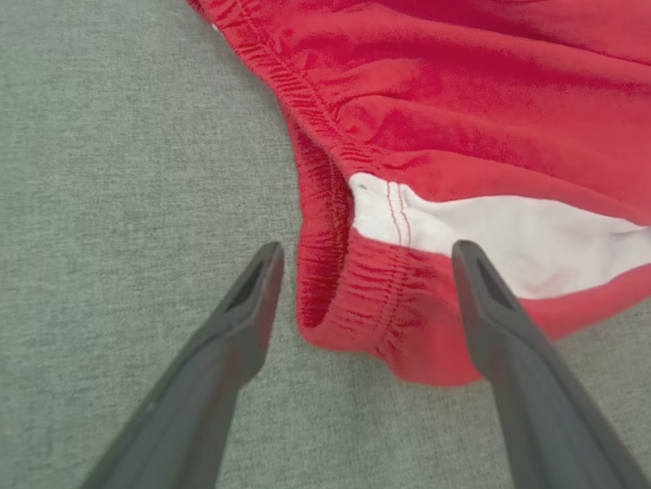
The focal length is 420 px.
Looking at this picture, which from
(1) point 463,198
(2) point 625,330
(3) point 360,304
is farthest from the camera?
(2) point 625,330

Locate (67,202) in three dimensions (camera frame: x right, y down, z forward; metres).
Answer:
(-0.091, -0.015, 0.153)

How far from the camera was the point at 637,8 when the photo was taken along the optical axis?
167 millimetres

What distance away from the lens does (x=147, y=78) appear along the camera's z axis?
0.586 ft

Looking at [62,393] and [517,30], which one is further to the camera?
[517,30]

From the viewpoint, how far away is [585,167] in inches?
6.69

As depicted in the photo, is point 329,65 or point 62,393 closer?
point 62,393

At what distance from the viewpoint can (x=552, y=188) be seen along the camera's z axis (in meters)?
0.157

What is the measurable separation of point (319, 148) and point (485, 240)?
2.96 inches

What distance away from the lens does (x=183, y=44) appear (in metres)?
0.190

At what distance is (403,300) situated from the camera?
0.128 meters

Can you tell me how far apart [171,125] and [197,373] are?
4.97 inches

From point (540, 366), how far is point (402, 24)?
6.24 inches

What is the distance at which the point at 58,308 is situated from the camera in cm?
14.0

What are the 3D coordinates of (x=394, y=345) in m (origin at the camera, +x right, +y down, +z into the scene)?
(0.023, 0.034, 0.135)

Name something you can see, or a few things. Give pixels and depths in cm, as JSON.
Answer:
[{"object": "gathered elastic waistband", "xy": [320, 158], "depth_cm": 16.8}]

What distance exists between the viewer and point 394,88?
0.577ft

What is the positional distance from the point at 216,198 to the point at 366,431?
0.102 meters
